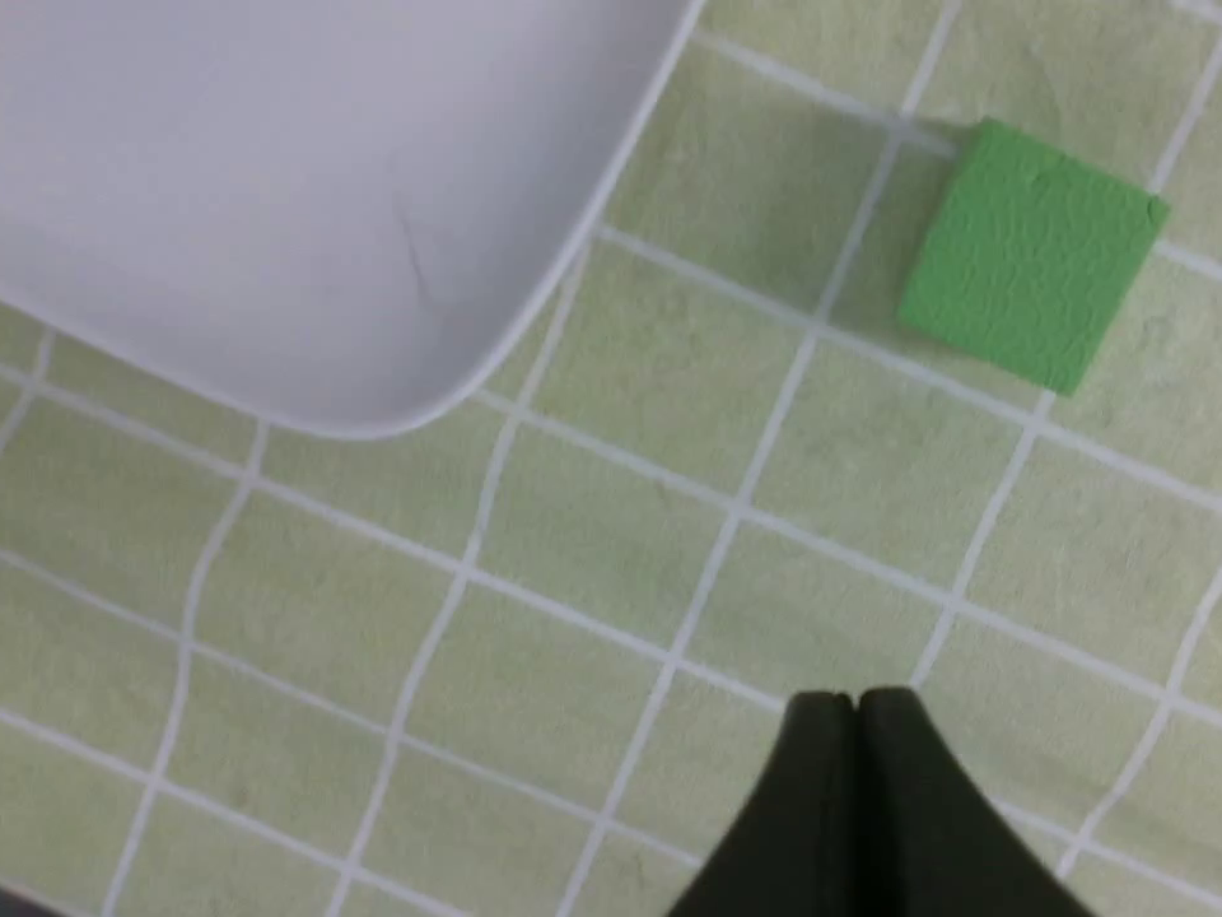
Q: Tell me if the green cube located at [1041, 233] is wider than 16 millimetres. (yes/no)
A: yes
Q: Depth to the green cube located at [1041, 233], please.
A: approx. 7.3 inches
